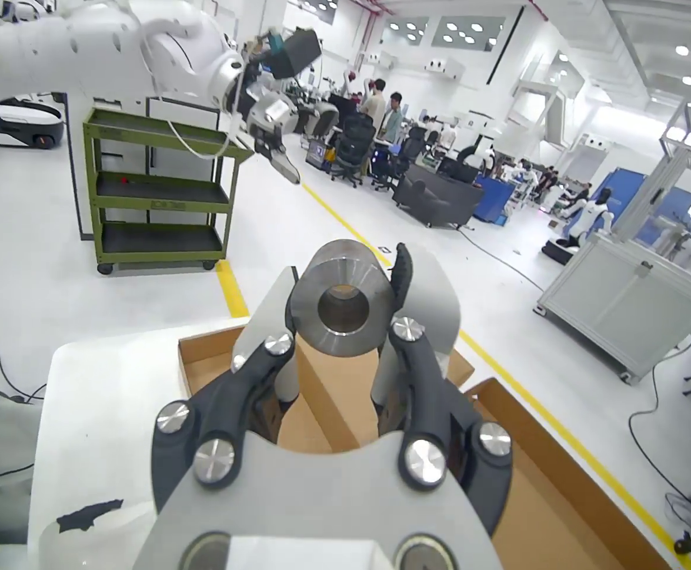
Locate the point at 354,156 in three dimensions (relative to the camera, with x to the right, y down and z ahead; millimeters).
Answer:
(114, -1701, 3603)

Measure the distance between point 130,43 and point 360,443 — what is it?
2.107 ft

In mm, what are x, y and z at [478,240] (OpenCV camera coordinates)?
(1627, -549, 3437)

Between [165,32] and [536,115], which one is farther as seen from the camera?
[536,115]

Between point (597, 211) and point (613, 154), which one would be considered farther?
point (613, 154)

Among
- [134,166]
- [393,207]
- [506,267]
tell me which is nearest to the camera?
[134,166]

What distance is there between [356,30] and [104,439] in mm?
7754

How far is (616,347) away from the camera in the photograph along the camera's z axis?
6.223ft

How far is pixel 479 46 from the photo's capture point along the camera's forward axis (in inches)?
187.24

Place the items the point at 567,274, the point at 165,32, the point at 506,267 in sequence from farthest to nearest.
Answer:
the point at 506,267
the point at 567,274
the point at 165,32

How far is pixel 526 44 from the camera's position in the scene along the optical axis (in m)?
4.275

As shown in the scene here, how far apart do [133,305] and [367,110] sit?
11.522 feet

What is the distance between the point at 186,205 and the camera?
4.346ft

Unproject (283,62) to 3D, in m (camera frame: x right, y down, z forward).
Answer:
(-0.070, -0.249, 0.289)

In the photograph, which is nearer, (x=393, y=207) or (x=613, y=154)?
(x=393, y=207)

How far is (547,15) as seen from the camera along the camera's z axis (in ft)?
11.556

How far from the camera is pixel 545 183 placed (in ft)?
15.878

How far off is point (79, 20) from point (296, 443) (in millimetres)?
663

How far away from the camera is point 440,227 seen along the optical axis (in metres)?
3.445

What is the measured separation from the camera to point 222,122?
1421 mm

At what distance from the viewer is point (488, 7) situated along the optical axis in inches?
174.91

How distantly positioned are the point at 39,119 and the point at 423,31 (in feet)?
21.534

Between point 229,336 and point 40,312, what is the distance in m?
1.151
